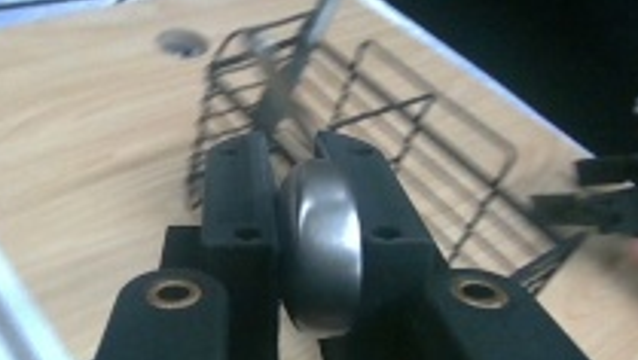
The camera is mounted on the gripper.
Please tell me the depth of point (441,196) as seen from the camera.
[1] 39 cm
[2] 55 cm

[2]

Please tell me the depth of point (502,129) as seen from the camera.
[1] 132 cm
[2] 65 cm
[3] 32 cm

[2]

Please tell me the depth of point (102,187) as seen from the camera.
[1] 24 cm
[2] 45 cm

[2]

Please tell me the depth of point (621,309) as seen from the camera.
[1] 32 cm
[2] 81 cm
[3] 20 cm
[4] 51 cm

[4]

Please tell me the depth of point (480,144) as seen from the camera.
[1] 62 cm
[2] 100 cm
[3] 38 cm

[1]

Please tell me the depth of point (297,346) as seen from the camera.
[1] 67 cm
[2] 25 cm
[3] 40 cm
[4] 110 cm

[3]

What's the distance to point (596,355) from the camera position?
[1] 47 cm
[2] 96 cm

[1]

